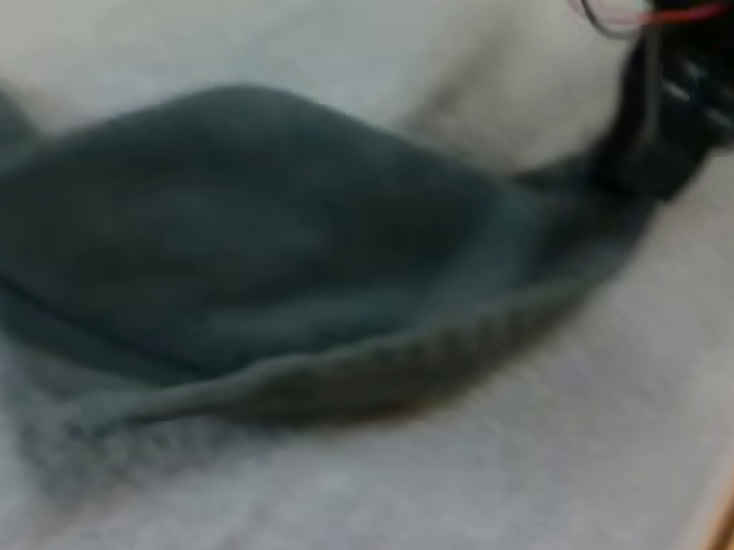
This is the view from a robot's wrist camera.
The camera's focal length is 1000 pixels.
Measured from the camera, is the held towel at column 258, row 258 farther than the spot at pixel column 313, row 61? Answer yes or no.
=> no
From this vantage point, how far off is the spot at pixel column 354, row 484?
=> ~36 centimeters
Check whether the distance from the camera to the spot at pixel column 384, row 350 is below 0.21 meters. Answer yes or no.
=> no
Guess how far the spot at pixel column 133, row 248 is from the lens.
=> ~38 centimeters
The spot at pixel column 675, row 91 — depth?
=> ~34 centimeters
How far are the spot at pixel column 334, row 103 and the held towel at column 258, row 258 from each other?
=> ~9 centimeters
